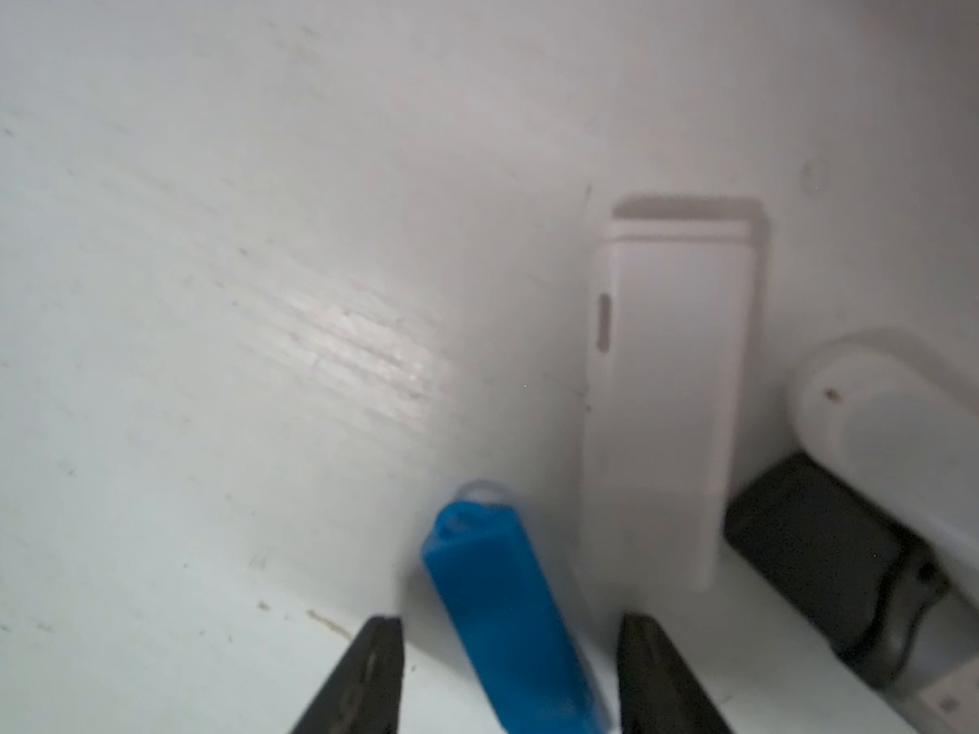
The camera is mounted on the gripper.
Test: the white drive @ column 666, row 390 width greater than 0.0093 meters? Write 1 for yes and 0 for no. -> 1
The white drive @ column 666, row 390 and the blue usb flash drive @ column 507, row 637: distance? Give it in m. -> Roughly 0.045 meters.
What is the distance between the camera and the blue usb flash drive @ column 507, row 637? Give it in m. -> Roughly 0.087 meters.
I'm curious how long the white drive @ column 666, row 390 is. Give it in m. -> Roughly 0.061 meters.
